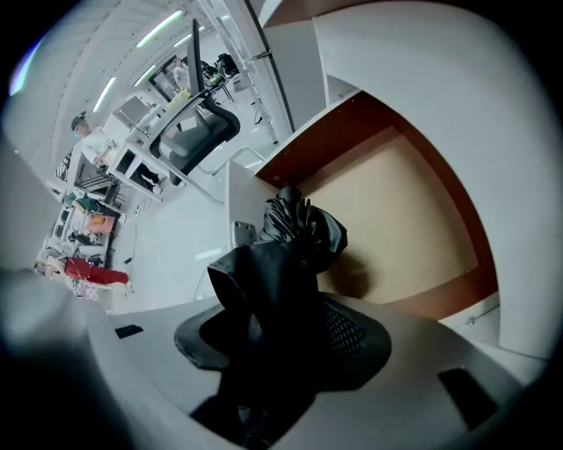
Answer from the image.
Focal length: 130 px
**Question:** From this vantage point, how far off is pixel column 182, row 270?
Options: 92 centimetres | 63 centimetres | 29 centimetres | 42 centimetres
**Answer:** 92 centimetres

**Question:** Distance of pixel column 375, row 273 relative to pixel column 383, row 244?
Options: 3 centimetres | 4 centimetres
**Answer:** 4 centimetres

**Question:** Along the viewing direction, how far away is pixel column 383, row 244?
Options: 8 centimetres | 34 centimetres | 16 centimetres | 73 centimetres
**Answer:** 16 centimetres

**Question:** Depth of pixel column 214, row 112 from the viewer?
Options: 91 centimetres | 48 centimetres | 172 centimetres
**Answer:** 48 centimetres

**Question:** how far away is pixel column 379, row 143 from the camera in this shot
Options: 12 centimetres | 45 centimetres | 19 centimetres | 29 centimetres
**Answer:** 19 centimetres

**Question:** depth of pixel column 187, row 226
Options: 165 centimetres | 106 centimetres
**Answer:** 106 centimetres

